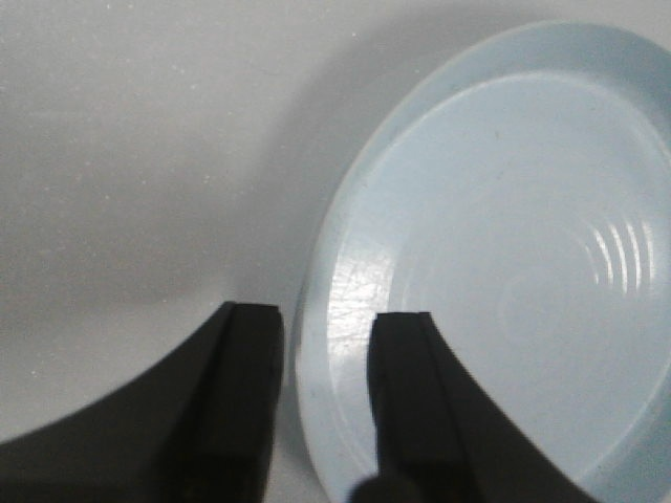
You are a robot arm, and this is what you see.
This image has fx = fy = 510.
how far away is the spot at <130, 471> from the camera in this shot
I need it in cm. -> 6.0 cm
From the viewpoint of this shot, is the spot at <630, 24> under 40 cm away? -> yes
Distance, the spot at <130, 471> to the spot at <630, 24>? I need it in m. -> 0.211 m
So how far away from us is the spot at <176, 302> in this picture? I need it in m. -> 0.142 m
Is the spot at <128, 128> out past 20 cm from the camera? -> no
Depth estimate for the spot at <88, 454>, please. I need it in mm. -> 63 mm
